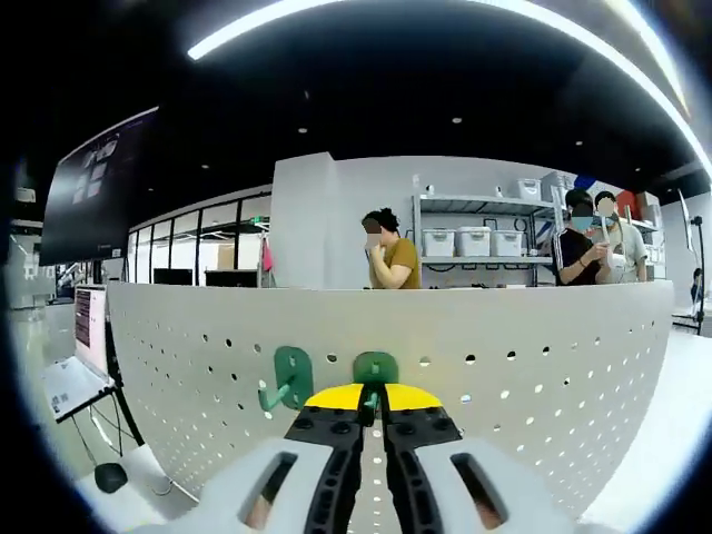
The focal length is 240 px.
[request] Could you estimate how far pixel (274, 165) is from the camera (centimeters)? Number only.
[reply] 280
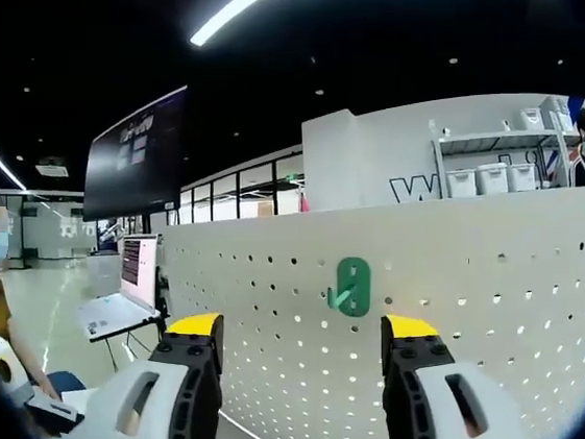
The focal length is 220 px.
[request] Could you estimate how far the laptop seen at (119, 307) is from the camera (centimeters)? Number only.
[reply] 54
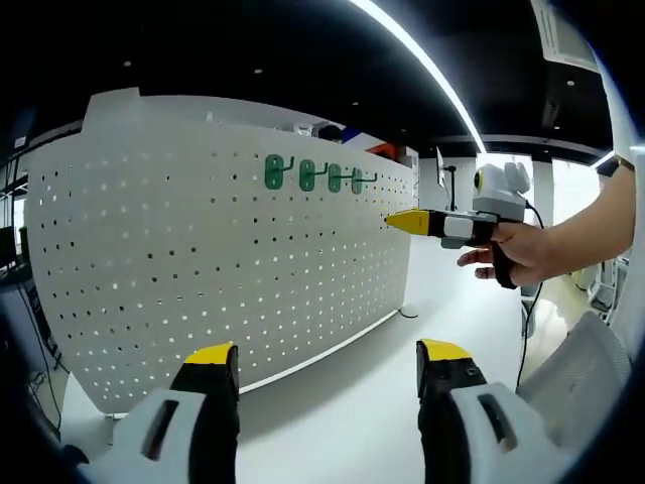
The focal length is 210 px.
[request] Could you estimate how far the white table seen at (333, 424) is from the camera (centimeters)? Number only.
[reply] 21
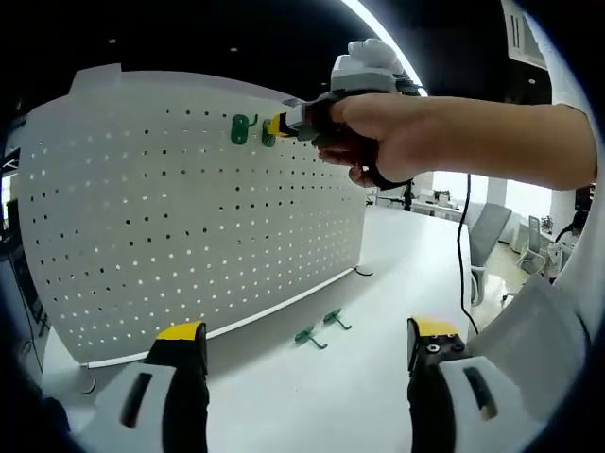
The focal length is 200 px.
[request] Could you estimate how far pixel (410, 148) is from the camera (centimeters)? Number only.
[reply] 12
